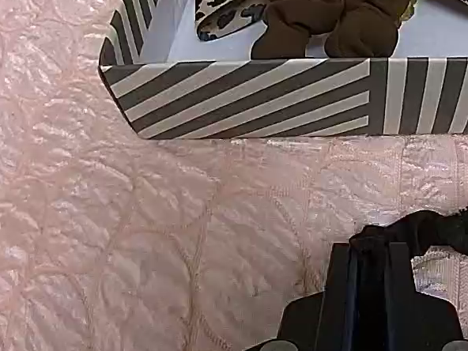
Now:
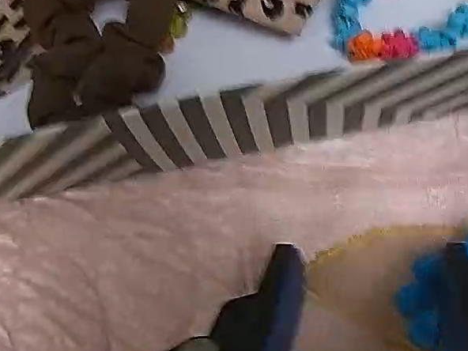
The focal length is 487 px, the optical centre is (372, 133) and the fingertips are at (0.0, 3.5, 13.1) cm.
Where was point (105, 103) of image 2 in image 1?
[357, 53]
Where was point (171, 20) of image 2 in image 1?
out of view
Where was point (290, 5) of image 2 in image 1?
out of view
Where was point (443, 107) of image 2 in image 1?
out of view
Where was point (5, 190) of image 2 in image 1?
[202, 124]
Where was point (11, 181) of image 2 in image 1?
[214, 115]
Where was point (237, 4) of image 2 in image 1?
out of view
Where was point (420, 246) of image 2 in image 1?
out of view
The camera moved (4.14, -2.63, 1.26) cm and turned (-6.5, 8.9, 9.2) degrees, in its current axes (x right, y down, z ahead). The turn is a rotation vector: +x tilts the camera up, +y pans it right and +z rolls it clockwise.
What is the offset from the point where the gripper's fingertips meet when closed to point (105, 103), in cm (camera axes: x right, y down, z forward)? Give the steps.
Match in image 1: (357, 53)
Lens distortion: too large to triangulate
Depth: about 12.8 cm
Right of the camera: about -7.9 cm
Down from the camera: about -0.9 cm
Offset = (right, down, depth) - fingertips = (-7.9, -0.9, 12.8) - (0.0, 3.5, 13.1) = (-7.9, -4.4, -0.3) cm
Would the fingertips close on that exact spot? no
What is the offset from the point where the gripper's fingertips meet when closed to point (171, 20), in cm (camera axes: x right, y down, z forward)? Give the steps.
Match in image 1: out of view, so can't triangulate
Depth: about 14.4 cm
Right of the camera: about -6.4 cm
Down from the camera: about -3.6 cm
Offset = (right, down, depth) - fingertips = (-6.4, -3.6, 14.4) - (0.0, 3.5, 13.1) = (-6.4, -7.1, 1.3) cm
Would the fingertips close on that exact spot? no
